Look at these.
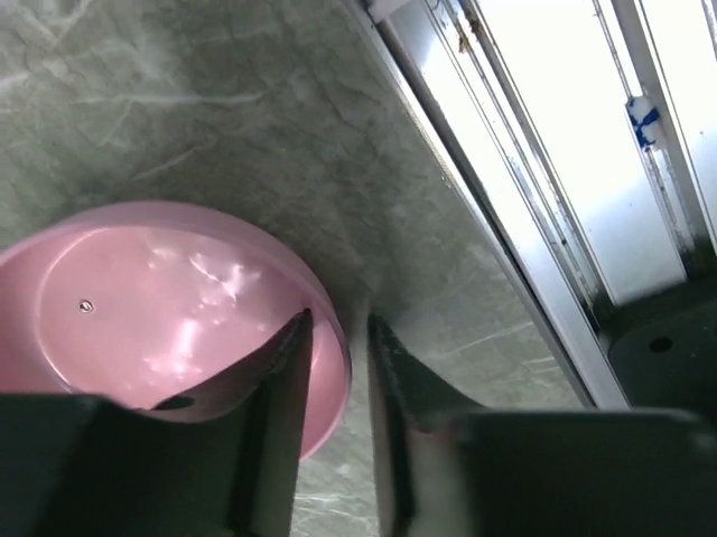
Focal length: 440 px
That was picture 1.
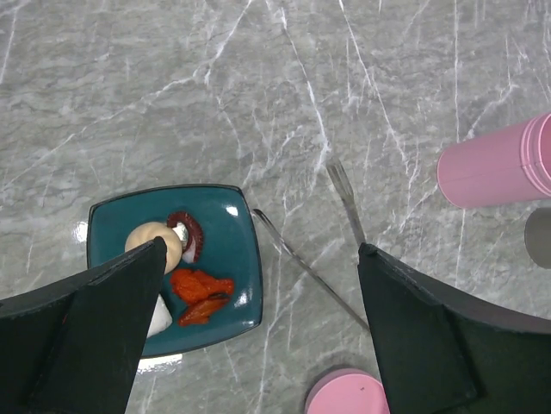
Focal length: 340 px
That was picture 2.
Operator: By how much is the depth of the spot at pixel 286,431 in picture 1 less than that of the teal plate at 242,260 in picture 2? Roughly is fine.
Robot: 307 mm
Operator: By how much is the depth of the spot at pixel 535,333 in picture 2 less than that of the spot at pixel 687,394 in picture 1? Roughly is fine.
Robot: 93 mm
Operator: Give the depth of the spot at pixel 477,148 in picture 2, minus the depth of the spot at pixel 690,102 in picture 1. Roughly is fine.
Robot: 354 mm
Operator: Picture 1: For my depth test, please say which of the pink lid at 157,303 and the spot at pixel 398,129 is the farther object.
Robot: the pink lid at 157,303
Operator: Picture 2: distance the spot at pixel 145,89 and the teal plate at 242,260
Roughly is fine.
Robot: 239 mm
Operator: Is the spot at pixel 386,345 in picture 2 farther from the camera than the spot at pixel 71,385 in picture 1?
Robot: no
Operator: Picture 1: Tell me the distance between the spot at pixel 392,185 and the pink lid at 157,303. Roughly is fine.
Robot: 85 mm
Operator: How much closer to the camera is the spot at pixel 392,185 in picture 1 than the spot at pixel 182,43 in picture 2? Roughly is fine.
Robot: 301 mm
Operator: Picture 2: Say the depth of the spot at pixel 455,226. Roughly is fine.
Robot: 523 mm
